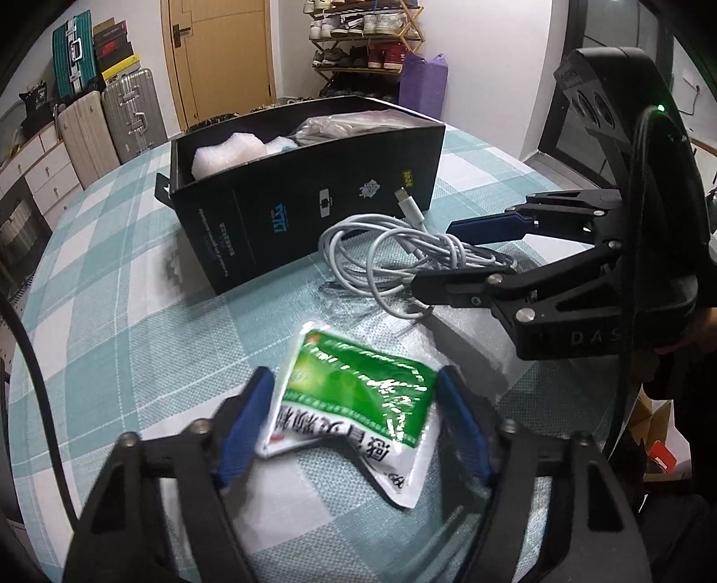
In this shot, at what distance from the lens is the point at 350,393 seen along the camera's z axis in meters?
0.11

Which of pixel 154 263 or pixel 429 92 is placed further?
pixel 429 92

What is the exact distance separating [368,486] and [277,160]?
6.09 inches

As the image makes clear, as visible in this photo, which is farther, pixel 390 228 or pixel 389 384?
pixel 390 228

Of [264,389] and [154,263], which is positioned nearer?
[264,389]

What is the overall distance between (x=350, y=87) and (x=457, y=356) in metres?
1.76

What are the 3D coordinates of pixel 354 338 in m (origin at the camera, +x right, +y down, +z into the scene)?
(-0.001, 0.021, 0.141)

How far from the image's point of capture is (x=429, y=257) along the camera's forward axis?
0.15 m

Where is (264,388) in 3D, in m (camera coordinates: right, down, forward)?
(-0.037, 0.036, 0.102)

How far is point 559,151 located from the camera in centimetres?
130.9

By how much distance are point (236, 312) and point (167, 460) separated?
0.10 m

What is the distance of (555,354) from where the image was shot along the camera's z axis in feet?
0.26

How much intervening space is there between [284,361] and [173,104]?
2.42 metres

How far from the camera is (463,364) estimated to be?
13.2cm

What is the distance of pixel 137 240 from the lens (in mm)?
193

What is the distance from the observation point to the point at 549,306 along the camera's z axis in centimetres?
8.1

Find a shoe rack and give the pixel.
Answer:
(363, 35)

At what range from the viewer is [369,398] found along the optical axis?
0.345 ft

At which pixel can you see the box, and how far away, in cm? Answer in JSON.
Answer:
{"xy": [313, 189], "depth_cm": 14.4}
